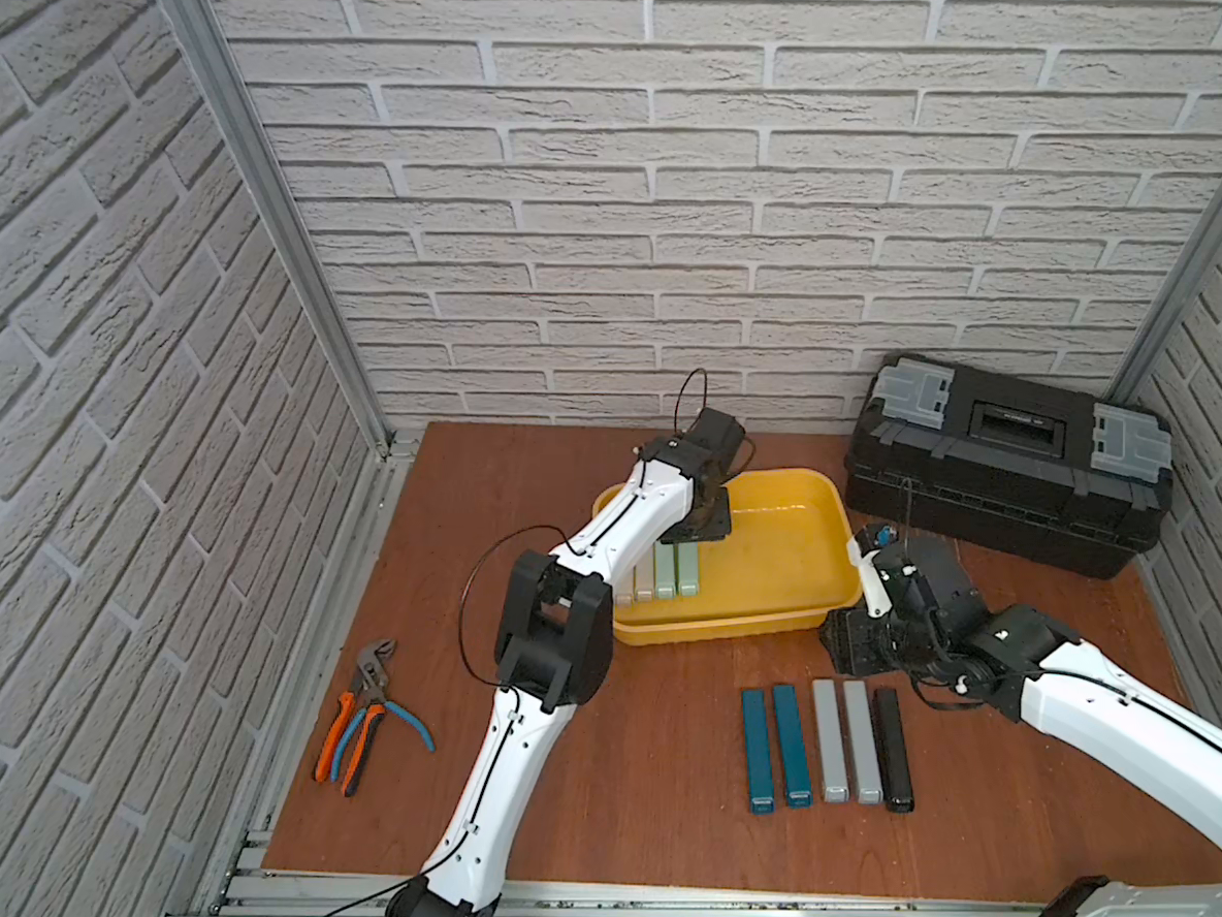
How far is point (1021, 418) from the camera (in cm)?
102.0
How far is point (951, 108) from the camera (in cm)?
87.0
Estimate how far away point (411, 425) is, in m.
1.245
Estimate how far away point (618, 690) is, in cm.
95.3
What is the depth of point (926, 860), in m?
0.832
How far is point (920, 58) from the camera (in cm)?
82.8
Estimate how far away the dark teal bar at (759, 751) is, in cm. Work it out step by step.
Endpoints: (755, 687), (763, 815)
Actual size: about 14.7 cm
Size in the image = sqrt((763 - 755)^2 + (815 - 687)^2) = 128 px
Focal length: about 750 px
Distance = focal length * actual size / size in the image = 750 * 14.7 / 128 = 86.1 cm
